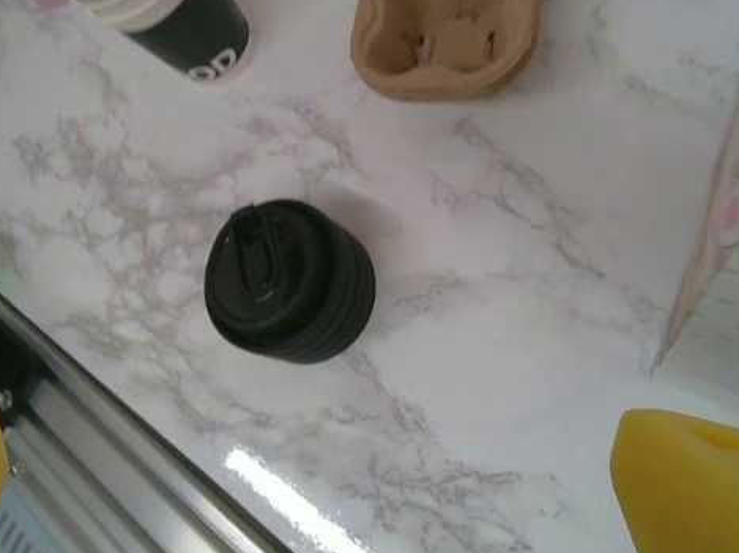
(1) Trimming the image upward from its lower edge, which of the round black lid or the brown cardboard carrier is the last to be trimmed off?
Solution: The brown cardboard carrier
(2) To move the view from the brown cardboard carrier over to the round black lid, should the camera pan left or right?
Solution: Left
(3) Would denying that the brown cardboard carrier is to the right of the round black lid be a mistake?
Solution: Yes
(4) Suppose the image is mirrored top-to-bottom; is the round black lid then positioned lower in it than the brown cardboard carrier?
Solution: No
